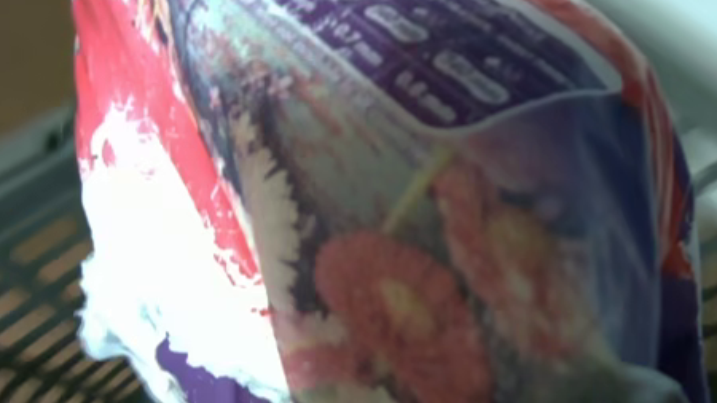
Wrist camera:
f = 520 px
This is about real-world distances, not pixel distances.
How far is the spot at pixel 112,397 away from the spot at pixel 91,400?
0.7 inches.

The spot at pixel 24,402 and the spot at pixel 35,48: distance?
8.6 inches.

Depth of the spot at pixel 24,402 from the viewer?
12.4 inches.

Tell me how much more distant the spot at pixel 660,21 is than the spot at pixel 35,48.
3.3 inches.

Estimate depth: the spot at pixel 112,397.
15.2 inches.

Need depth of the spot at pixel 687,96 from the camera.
10.6 inches.

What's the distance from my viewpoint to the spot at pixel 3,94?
14.4 inches.

